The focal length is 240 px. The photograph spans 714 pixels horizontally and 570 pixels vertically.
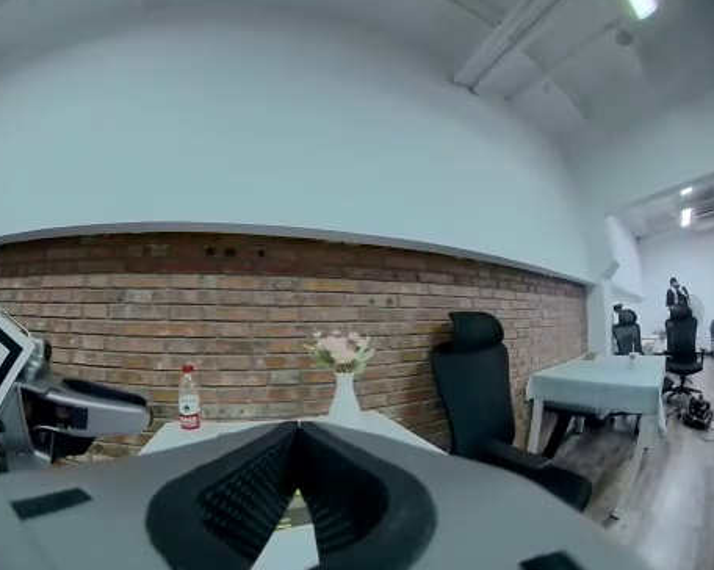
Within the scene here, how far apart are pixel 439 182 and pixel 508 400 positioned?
1.036 metres

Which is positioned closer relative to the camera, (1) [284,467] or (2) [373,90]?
(1) [284,467]

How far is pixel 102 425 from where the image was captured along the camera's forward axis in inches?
4.03

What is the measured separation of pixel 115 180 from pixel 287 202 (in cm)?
62.0

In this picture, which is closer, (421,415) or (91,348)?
(91,348)

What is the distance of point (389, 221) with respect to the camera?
2.952 ft

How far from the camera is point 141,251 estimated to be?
0.622 metres

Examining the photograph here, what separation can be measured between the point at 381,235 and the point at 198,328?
728 millimetres

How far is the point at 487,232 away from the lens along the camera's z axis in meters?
1.143

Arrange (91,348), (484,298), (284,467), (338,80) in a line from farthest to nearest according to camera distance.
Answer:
(484,298)
(338,80)
(91,348)
(284,467)

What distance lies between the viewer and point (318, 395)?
80.5cm

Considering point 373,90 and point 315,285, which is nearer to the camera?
point 315,285

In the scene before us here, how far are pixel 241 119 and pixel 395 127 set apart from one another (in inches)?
27.02

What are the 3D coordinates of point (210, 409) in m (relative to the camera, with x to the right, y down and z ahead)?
(-0.481, 0.426, 0.637)

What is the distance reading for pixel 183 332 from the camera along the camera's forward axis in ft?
2.124

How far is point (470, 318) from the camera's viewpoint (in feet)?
3.311

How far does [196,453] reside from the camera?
2.32 inches

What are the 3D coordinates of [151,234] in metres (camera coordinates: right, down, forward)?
(-0.727, -0.200, 0.645)

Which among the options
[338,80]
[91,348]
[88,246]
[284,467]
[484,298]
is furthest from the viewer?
[484,298]

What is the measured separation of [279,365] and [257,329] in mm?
150

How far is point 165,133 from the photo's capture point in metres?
0.604

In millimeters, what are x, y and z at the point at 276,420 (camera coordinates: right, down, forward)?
(-269, 481, 725)

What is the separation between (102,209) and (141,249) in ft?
0.657
